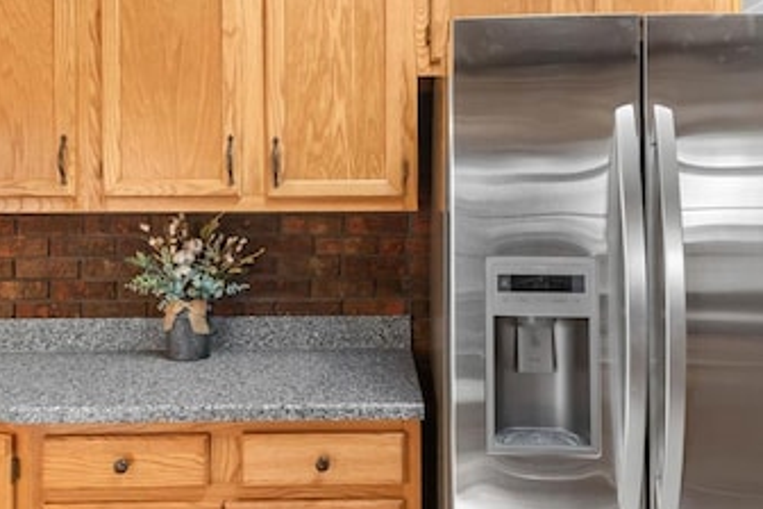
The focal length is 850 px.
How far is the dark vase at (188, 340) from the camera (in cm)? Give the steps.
Edges: (186, 312), (186, 362)
Real span ≈ 14.7 cm
Apparent span = 362 − 312 = 50 px
Depth = focal length × real span ÷ apparent span = 850 × 14.7 ÷ 50 = 249.9 cm
